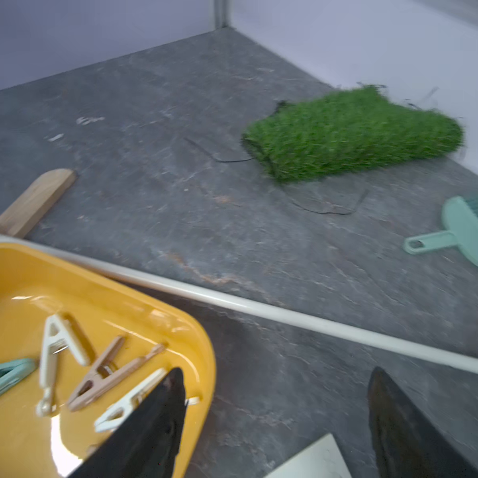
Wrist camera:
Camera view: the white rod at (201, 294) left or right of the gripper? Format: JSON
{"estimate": "left"}
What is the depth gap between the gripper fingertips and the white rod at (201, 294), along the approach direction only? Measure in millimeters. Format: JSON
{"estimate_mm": 157}
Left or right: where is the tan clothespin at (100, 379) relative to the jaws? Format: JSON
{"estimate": "left"}
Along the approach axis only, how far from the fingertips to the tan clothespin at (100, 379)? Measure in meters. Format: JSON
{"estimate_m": 0.088}
